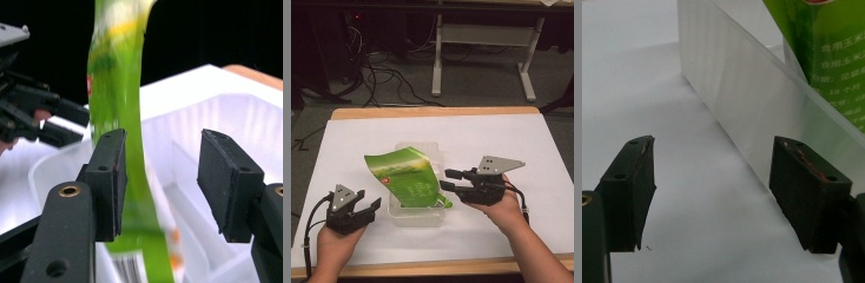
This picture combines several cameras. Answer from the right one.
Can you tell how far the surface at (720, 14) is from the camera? 15.9 centimetres
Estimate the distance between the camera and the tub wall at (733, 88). 17.8 centimetres
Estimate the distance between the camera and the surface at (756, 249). 16.3 centimetres
